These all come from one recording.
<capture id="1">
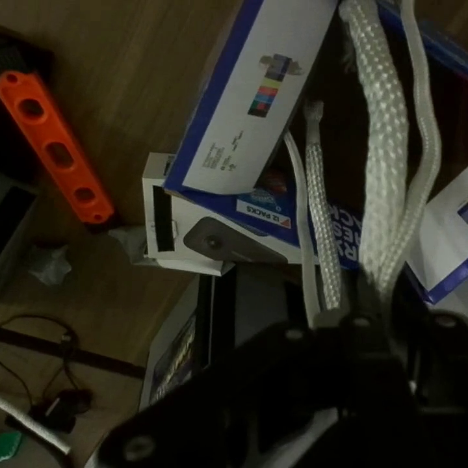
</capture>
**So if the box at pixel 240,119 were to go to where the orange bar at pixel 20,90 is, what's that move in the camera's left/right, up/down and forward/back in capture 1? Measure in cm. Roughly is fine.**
left: 23, up: 7, forward: 16

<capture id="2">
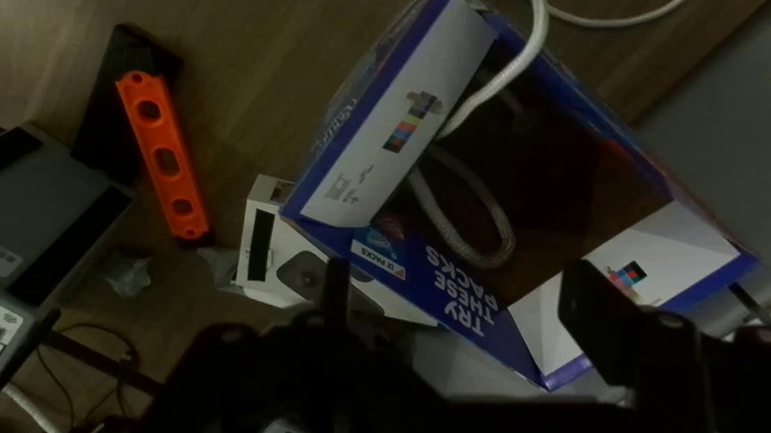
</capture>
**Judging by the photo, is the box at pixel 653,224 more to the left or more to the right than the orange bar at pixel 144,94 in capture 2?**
right

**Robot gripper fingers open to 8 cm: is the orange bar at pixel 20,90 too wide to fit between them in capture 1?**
nope

